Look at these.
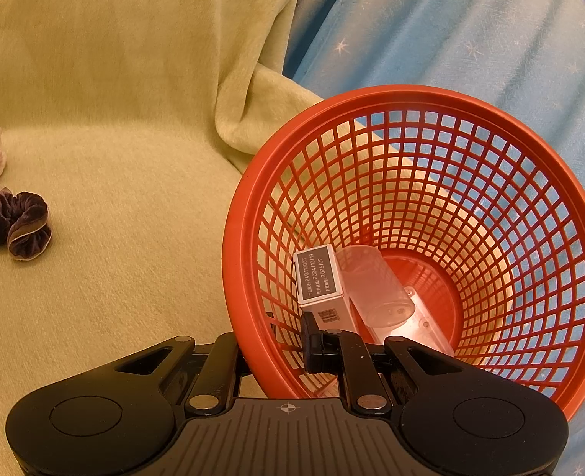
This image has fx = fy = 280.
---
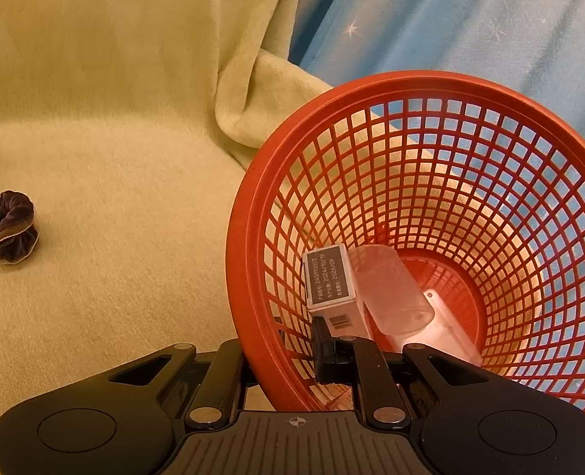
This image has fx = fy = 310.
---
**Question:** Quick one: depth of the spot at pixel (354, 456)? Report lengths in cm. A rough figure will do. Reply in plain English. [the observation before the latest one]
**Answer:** Roughly 4 cm.

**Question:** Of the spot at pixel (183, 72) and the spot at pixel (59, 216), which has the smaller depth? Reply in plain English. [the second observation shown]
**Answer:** It's the spot at pixel (59, 216).

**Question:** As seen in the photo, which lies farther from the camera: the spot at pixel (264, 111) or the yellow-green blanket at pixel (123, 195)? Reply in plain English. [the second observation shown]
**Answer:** Probably the spot at pixel (264, 111).

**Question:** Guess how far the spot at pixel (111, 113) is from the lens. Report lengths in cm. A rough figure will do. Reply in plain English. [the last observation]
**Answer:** I'd say 28 cm.

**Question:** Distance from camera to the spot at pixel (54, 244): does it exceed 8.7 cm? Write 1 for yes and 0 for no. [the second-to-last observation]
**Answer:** 1

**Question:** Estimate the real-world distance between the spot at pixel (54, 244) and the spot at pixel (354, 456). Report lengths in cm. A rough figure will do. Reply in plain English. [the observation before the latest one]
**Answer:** The distance is about 29 cm.

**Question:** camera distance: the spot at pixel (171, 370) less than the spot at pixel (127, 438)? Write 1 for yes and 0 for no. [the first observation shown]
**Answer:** 0

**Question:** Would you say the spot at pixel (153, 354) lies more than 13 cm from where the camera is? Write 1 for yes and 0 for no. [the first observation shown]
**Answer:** 0

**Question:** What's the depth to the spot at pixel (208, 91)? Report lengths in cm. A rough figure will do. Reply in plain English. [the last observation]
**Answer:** It's 35 cm away.

